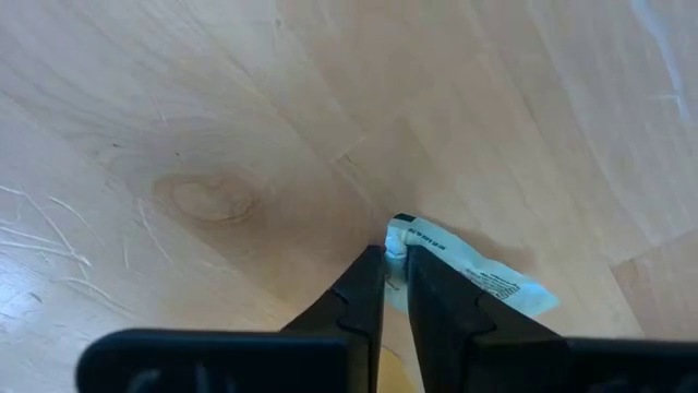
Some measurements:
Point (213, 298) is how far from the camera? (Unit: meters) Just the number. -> 0.115
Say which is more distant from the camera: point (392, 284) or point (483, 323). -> point (392, 284)
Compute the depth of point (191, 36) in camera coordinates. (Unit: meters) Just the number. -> 0.077
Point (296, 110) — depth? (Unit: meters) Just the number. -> 0.086
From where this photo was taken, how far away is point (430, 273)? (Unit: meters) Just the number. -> 0.083
